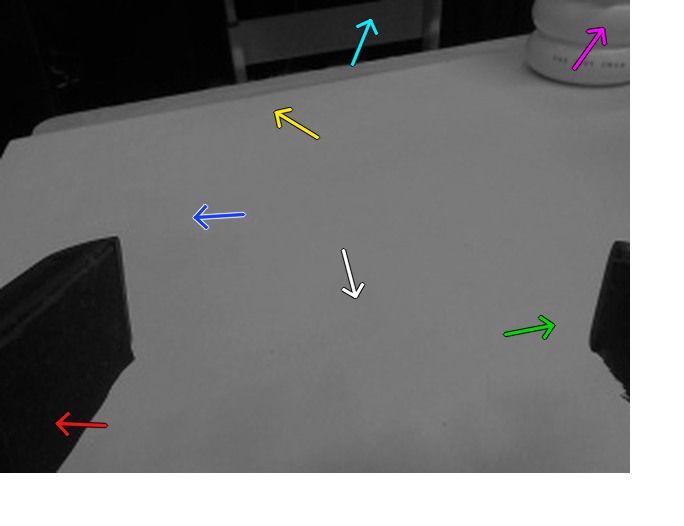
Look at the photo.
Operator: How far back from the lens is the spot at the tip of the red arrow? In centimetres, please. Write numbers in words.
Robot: Seven centimetres
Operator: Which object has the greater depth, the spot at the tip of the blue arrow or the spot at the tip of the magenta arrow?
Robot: The spot at the tip of the magenta arrow
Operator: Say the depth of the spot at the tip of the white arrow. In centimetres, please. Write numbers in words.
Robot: Twenty-two centimetres
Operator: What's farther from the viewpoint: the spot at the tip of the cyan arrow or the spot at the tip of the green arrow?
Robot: The spot at the tip of the cyan arrow
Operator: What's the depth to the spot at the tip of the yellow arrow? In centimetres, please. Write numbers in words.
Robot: Thirty-nine centimetres
